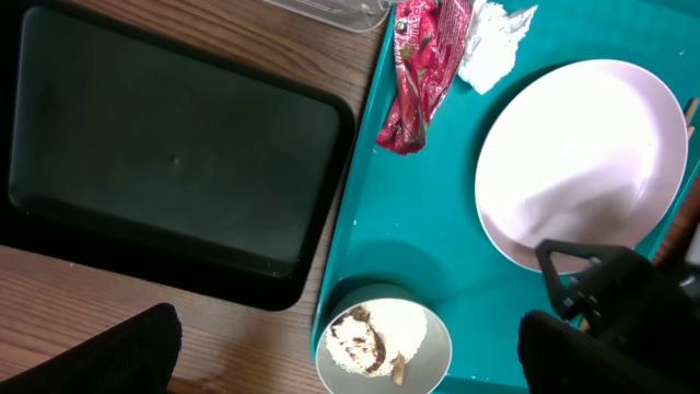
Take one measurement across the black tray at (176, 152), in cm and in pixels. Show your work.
Physical size ≈ 19.4 cm
Edges: (127, 273), (184, 45)
Size in the image = √((184 - 127)² + (273 - 45)²) = 235 px
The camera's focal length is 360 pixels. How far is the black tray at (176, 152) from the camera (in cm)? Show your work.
Distance = focal length · physical size / size in the image = 360 · 19.4 / 235 = 29.7 cm
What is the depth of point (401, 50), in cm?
26.2
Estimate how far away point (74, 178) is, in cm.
29.7
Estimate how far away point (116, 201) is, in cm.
30.5
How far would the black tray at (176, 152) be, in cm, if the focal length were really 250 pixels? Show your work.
Distance = focal length · physical size / size in the image = 250 · 19.4 / 235 = 20.6 cm
